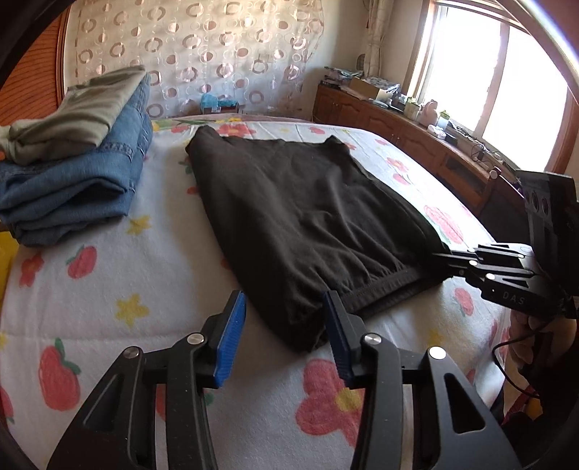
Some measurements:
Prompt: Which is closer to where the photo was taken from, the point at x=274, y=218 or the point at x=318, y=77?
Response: the point at x=274, y=218

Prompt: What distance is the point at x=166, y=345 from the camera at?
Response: 4.1 in

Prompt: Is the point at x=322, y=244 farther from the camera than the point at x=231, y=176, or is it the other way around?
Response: the point at x=231, y=176

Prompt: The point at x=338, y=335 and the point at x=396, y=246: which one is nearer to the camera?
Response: the point at x=338, y=335

